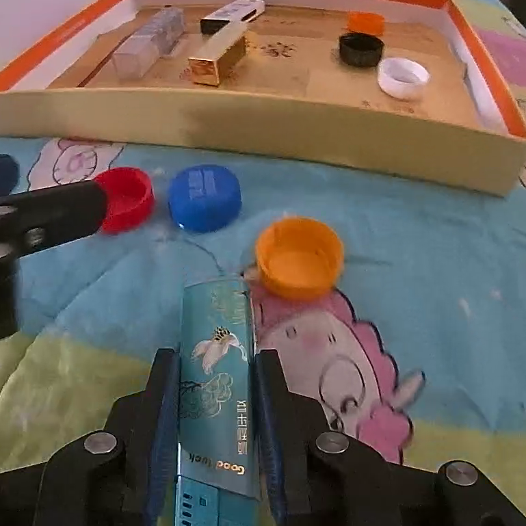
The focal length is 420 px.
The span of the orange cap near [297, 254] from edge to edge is 3.0 cm.
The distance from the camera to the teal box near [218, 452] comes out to 10.3 cm.
